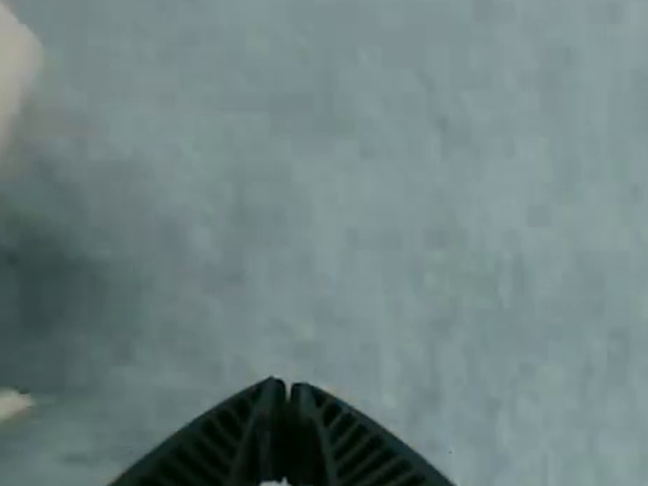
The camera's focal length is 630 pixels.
From the viewpoint of this photo, pixel (144, 28) is 0.324 m away.
Along the camera's viewing axis, pixel (610, 335) is 0.281 m out.
Between pixel (573, 132) and pixel (31, 238), the more distant from the lens is pixel (573, 132).
The distance between the lens and pixel (638, 219) is 0.304 m.
